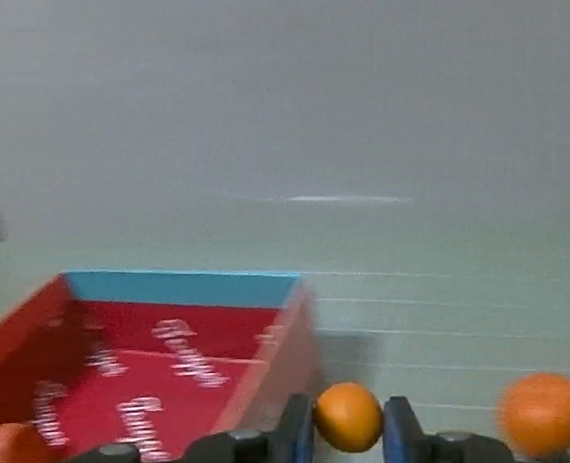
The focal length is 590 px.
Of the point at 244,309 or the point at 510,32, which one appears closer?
the point at 244,309

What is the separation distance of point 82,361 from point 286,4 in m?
0.32

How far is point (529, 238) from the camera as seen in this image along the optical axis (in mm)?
442

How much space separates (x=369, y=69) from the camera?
47.1 cm

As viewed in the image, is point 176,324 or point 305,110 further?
point 305,110

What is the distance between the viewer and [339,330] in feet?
1.19

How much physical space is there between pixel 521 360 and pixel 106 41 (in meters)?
0.47

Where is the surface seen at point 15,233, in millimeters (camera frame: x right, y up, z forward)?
(-340, 2, 693)

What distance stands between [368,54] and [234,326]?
0.26 meters

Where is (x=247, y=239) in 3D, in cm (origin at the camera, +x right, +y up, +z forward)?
(-3.4, -0.7, 53.1)

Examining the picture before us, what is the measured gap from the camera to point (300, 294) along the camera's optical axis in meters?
0.29

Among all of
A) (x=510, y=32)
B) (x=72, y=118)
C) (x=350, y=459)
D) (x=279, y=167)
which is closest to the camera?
(x=350, y=459)

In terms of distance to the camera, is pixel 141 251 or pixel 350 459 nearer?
pixel 350 459

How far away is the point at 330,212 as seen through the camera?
531 mm

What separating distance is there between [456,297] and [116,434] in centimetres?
22.9

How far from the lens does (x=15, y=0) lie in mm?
568

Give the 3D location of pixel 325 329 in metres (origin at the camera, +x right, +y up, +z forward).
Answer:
(0.025, -0.061, 0.366)

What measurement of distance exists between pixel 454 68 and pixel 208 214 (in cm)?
27.0

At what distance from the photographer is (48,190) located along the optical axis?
64.5cm

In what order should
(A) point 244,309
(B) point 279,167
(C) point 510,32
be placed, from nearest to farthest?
1. (A) point 244,309
2. (C) point 510,32
3. (B) point 279,167

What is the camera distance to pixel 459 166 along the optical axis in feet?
1.55

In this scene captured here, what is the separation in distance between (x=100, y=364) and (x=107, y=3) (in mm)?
356

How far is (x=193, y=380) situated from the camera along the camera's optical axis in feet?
1.08
